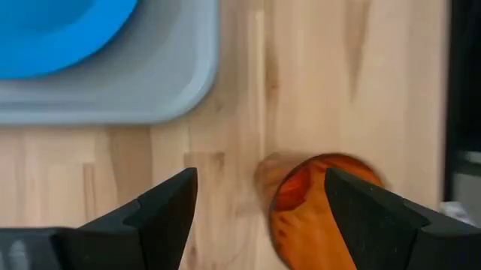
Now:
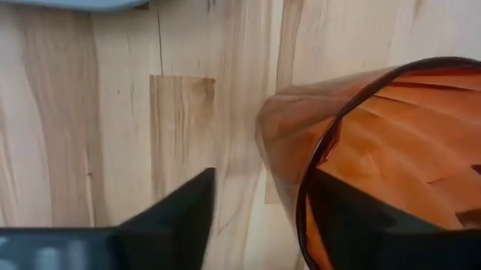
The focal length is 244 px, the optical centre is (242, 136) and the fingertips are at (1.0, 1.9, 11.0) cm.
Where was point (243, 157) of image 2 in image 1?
[247, 202]
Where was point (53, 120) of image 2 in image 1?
[124, 187]
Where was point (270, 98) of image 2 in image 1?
[262, 161]
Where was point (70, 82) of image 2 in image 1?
[135, 162]
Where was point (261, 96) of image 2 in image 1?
[256, 159]
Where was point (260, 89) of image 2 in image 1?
[254, 156]
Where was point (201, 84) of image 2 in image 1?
[216, 156]
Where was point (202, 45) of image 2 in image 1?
[215, 132]
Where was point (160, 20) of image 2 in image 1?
[189, 121]
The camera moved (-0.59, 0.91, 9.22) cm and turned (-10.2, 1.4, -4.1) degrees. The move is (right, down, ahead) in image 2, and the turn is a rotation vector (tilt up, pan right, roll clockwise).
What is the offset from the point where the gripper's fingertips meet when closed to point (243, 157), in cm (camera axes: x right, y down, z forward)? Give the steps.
In image 1: (247, 202)
Lens distortion: small
Corrected for the turn = (247, 202) rotated by (10.2, -1.4, 4.1) degrees = (238, 157)
Parallax in x = 238 − 243 = -5 px, too small to triangulate
Estimated depth ≈ 18.8 cm
Right of the camera = (x − centre x) × depth / focal length = (243 − 242) × 18.8 / 244 = 0.1 cm
Down from the camera = (y − centre y) × depth / focal length = (157 − 136) × 18.8 / 244 = 1.6 cm
From the fingertips = (right, down, depth) − fingertips = (0.1, 1.6, 18.8) − (1.0, 1.9, 11.0) = (-0.9, -0.3, 7.8) cm
Is that point where the fingertips would close? no
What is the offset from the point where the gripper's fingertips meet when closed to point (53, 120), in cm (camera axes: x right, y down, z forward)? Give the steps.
In image 1: (124, 187)
Lens distortion: small
Corrected for the turn = (124, 187) rotated by (10.2, -1.4, 4.1) degrees = (117, 135)
Parallax in x = 117 − 53 = 64 px
Pixels from centre = 117 − 242 = -125 px
Depth = (focal length × move right − pixels from centre × move ahead) / parallax = (244 × (-0.59) − (-125) × 9.22) / 64 = (-143.96 − (-1152.5)) / 64 = 1008.54 / 64 = 15.8 cm
Right of the camera ≈ -12.4 cm
Down from the camera ≈ -1.1 cm
From the fingertips = (right, down, depth) − fingertips = (-12.4, -1.1, 15.8) − (1.0, 1.9, 11.0) = (-13.4, -3.0, 4.8) cm
Is that point where the fingertips would close? no
